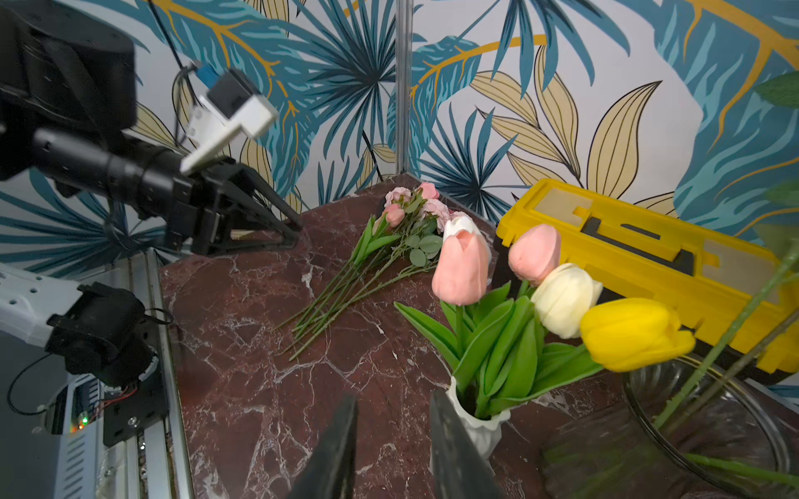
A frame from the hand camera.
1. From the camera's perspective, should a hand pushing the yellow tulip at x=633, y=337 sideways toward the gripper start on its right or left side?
right
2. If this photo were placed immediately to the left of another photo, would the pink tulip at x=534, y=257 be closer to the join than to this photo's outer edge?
yes
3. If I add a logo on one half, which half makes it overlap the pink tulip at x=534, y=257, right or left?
right
